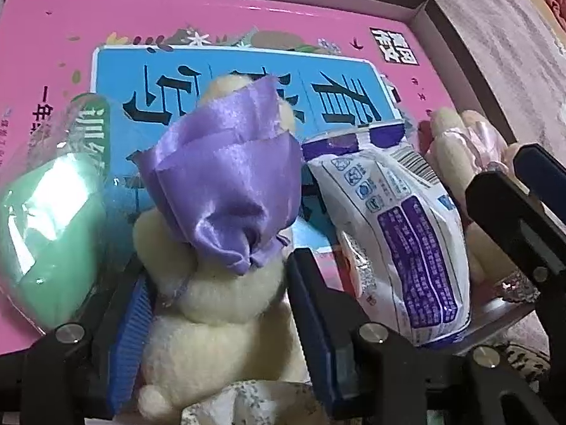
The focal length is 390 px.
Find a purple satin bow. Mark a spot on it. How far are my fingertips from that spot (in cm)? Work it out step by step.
Where the fingertips would meet: pixel (224, 259), depth: about 13.1 cm
Purple satin bow: pixel (220, 174), depth: about 8.4 cm
Ahead = object depth - fingertip depth = 8.4 - 13.1 = -4.7 cm
Right of the fingertips: about -0.1 cm
Down from the fingertips: about -3.1 cm
Total distance = sqrt(ahead^2 + right^2 + down^2) = sqrt((-4.7)^2 + (-0.1)^2 + (-3.1)^2) = 5.6 cm
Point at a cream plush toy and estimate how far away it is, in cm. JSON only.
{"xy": [227, 329], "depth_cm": 9.9}
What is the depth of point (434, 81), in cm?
23.9
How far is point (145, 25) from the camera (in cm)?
20.0
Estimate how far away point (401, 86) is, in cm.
22.8
